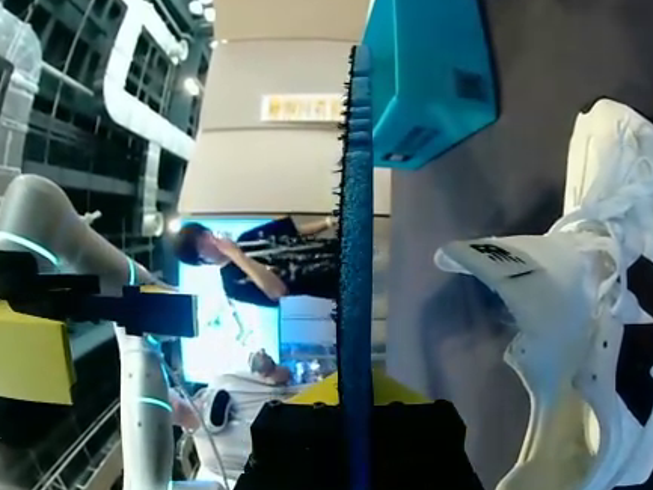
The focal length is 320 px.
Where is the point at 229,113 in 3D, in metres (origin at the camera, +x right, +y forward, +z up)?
(-0.733, 2.150, 0.970)

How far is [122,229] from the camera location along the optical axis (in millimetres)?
4857

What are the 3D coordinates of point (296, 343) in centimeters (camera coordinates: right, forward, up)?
(-21.7, 212.4, -67.5)

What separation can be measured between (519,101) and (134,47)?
570.8 centimetres

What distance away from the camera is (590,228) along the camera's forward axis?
128mm

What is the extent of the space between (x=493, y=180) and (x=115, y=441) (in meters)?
6.282

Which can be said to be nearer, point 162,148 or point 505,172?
point 505,172

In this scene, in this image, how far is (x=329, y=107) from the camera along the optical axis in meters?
2.166

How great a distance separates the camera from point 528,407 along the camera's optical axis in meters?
0.265

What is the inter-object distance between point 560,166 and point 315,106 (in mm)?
2161

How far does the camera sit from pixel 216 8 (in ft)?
5.767

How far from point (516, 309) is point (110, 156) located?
576.2cm

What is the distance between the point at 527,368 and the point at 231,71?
2.621 metres

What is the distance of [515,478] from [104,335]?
18.384ft

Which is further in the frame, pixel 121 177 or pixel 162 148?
pixel 162 148

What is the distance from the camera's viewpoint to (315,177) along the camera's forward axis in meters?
2.069

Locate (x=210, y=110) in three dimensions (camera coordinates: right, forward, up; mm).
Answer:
(-896, 2146, 1010)

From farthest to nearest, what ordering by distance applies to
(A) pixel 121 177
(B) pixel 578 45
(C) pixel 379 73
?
1. (A) pixel 121 177
2. (C) pixel 379 73
3. (B) pixel 578 45

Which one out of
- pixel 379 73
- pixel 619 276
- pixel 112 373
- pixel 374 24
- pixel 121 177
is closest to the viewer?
pixel 619 276

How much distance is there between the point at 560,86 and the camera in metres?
0.224

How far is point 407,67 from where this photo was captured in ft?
1.104

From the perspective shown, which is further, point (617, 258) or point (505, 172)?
point (505, 172)

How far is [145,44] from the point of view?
404.5 centimetres
